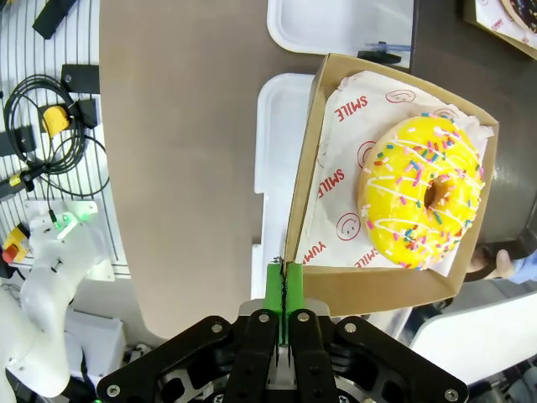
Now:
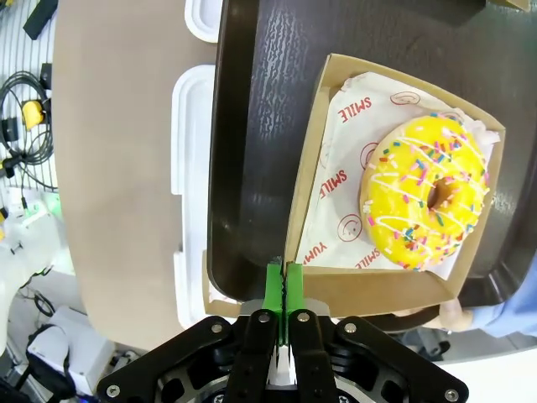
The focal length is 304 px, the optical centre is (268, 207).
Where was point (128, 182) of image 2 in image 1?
[201, 186]
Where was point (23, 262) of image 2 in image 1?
[68, 278]
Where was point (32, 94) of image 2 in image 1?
[50, 98]
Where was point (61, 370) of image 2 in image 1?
[79, 376]
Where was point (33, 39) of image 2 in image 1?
[46, 39]
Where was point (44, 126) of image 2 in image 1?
[68, 132]
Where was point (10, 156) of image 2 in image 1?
[28, 168]
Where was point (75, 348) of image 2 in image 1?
[89, 351]
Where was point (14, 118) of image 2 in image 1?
[29, 127]
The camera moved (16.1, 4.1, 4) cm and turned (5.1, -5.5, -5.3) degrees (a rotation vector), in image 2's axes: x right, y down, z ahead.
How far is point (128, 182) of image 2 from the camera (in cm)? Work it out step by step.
In image 1: (201, 186)
Lens distortion: too large to triangulate
Estimated depth ≈ 44.5 cm
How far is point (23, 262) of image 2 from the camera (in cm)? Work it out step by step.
In image 1: (68, 278)
Lens distortion: too large to triangulate
Estimated depth ≈ 51.0 cm
